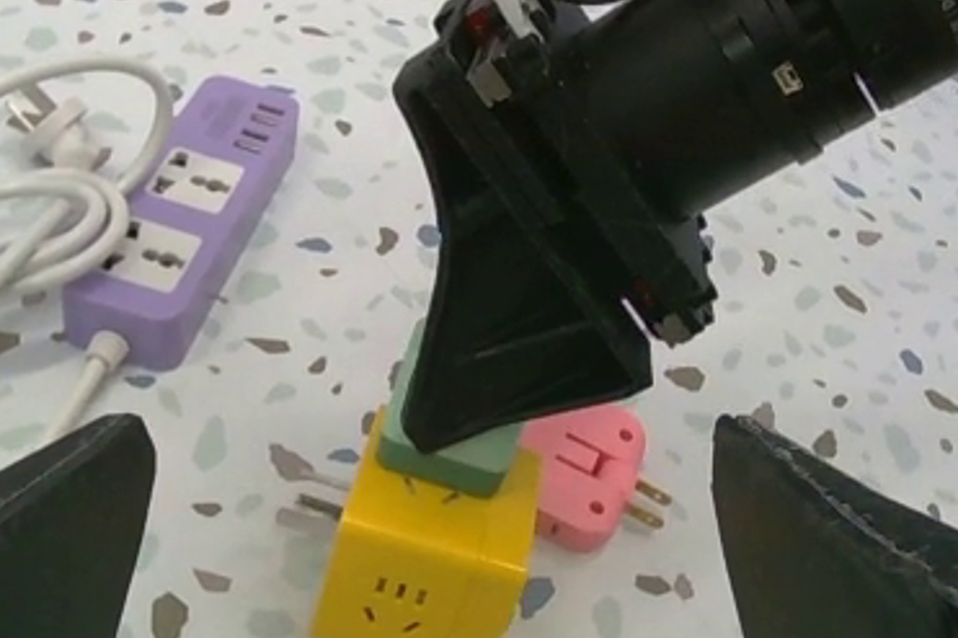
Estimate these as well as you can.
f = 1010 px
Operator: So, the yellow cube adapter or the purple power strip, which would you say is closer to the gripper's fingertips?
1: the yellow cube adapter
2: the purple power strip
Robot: 1
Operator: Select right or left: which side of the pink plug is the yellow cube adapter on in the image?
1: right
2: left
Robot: 2
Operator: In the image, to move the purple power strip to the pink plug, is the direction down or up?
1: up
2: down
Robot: 2
